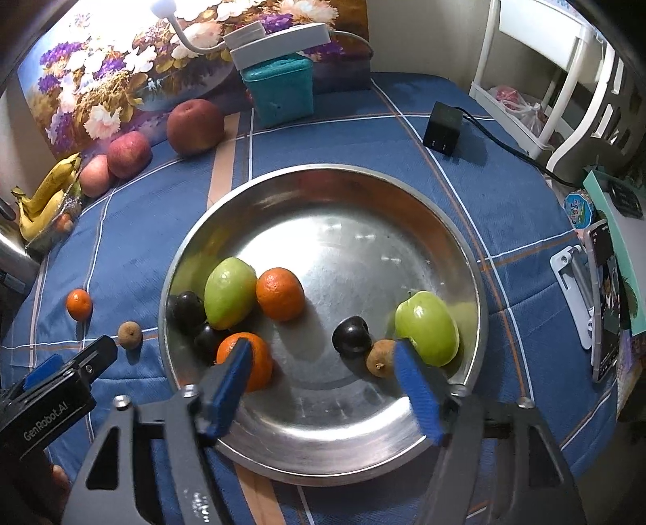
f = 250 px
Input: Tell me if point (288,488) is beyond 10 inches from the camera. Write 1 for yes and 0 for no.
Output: 0
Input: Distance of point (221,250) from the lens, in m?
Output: 0.197 metres
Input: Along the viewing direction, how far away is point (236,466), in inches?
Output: 5.5 inches
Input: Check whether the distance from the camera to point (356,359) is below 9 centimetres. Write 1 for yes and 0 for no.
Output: 0
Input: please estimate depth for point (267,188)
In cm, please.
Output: 19.7 centimetres
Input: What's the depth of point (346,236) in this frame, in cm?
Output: 20.4 centimetres
